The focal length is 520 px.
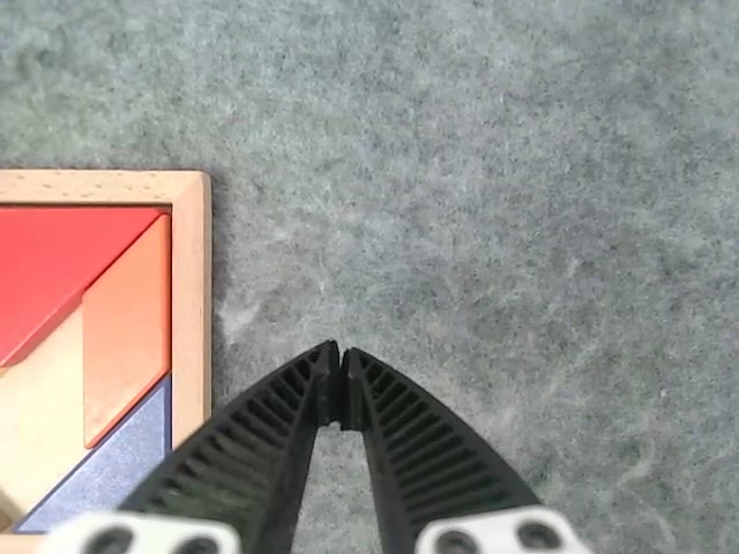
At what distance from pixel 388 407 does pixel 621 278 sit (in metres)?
0.108

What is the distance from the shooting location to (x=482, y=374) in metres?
0.172

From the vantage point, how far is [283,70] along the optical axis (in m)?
0.172

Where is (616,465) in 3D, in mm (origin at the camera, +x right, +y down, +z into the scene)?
(78, 62, 173)

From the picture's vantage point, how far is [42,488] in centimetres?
16.4

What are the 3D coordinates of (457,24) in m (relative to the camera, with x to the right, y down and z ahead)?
(0.026, -0.085, 0.175)

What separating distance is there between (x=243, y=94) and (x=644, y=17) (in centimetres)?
13.8

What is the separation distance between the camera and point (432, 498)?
83mm

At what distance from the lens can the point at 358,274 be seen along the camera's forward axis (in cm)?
17.1

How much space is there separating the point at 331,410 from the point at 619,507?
0.113 metres

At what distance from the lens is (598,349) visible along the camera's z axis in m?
0.174

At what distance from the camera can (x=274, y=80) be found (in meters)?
0.172

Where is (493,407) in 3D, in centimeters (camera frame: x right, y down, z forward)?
(3.7, 4.3, 17.2)

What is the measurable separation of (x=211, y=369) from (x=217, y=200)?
0.181 ft

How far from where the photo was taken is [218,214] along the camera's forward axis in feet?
0.557

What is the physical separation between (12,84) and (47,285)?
69 millimetres

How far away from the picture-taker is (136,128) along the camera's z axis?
6.68 inches

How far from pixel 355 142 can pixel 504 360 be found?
8.8 cm
